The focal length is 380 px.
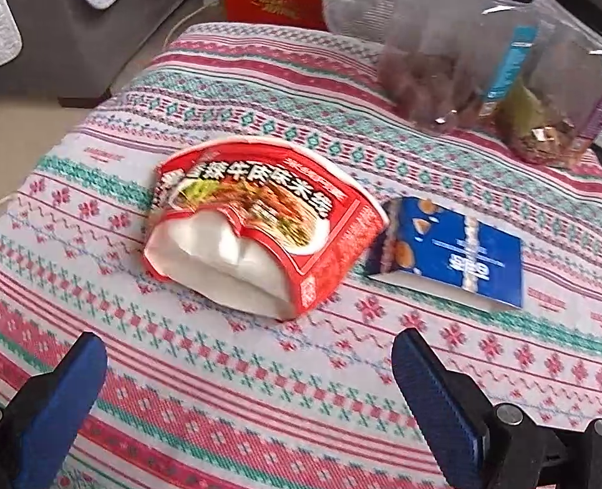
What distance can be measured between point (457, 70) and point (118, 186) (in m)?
0.270

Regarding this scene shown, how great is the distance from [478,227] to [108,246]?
0.244m

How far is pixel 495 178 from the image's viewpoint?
0.289 m

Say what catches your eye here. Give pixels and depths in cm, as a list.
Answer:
- flat blue snack wrapper (451, 251): 22.8 cm
- patterned tablecloth (257, 445): 18.0 cm
- crushed red noodle cup (264, 220): 17.8 cm

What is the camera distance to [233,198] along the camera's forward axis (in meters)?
0.191

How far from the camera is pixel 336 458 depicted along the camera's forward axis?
7.12 inches

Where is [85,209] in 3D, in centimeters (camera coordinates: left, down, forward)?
(15.1, -2.4, 23.9)

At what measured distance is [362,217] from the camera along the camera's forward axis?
219mm

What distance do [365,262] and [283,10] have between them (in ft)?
2.093

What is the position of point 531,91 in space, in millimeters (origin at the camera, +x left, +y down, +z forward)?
(-204, -127, 270)

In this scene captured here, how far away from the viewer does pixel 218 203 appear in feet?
0.601

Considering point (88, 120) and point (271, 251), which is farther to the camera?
point (88, 120)

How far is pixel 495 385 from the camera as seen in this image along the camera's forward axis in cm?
20.8

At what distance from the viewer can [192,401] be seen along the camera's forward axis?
7.32 inches

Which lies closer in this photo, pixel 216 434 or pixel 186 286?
pixel 216 434

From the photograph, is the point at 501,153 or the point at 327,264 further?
the point at 501,153

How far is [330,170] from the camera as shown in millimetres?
226

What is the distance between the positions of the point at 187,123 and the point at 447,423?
28.7 cm
